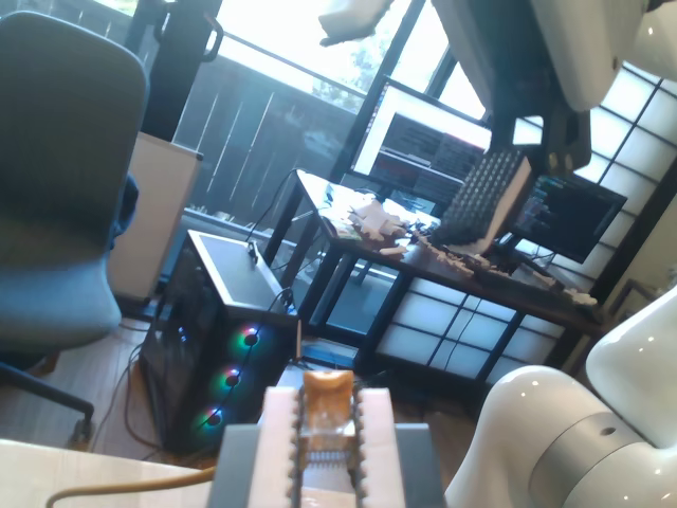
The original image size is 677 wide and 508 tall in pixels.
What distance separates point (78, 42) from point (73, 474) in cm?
105.2

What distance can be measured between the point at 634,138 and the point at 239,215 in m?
1.779

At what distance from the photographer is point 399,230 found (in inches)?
81.71

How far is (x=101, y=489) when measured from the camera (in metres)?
0.651

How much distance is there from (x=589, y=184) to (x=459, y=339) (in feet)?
2.943

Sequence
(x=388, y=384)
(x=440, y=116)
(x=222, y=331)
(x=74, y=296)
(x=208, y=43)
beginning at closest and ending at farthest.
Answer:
(x=74, y=296) < (x=222, y=331) < (x=440, y=116) < (x=208, y=43) < (x=388, y=384)

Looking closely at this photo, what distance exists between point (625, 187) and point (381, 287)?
3.666 feet

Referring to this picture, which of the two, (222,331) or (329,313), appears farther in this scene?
(329,313)

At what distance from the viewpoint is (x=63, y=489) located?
637 millimetres

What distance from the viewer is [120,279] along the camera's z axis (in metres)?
2.309

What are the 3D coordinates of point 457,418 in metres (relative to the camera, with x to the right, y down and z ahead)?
(0.513, 0.696, 2.824)

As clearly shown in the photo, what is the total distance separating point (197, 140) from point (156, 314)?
1.062 metres

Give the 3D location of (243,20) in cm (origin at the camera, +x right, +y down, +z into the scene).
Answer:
(-41.2, -102.2, 278.9)

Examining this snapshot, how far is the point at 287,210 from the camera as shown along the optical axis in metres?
2.366

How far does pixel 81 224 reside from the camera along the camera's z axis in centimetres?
157.7

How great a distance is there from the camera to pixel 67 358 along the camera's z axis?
6.595 feet

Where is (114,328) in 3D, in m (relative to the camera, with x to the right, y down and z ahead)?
(-0.496, 0.154, 1.432)

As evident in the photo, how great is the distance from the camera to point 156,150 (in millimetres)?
2142

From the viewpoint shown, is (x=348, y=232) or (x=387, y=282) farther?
(x=387, y=282)

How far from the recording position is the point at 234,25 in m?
2.786

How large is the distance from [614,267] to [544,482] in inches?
103.22

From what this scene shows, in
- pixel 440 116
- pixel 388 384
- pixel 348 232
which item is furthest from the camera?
pixel 388 384

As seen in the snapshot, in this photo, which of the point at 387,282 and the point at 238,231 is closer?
the point at 387,282
